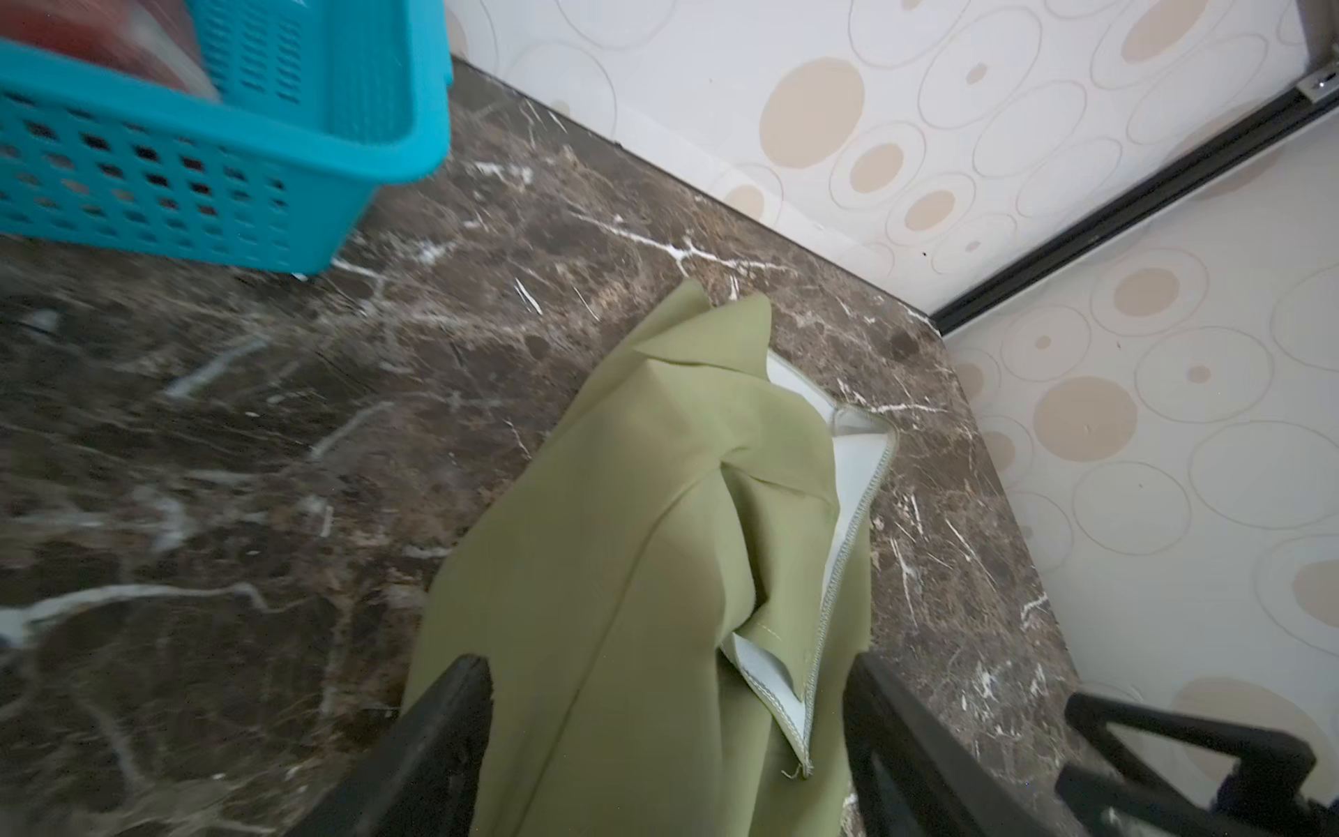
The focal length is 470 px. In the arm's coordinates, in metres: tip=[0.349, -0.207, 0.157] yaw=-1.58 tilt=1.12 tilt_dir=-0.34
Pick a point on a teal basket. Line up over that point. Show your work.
Teal basket: at (137, 167)
Going straight down, the gripper lands at: (463, 711)
Offset right in the picture ≈ -0.150 m
Offset up in the picture ≈ 0.142 m
Picture right, in the arm's axes = (cos(yaw), sin(yaw)) = (cos(-1.58), sin(-1.58)) = (-0.009, -1.000)
Picture up, in the arm's axes = (-sin(yaw), cos(yaw)) = (1.000, -0.009)
Move = offset right * picture right + offset up * picture up = -0.150 * (-0.009, -1.000) + 0.142 * (1.000, -0.009) = (0.143, 0.149) m
New position = tip + move = (0.349, -0.207) + (0.143, 0.149) = (0.492, -0.058) m
Length of the move = sqrt(0.143^2 + 0.149^2) = 0.207 m
Lined up already (within 0.02 m)? 0.207 >= 0.02, so no
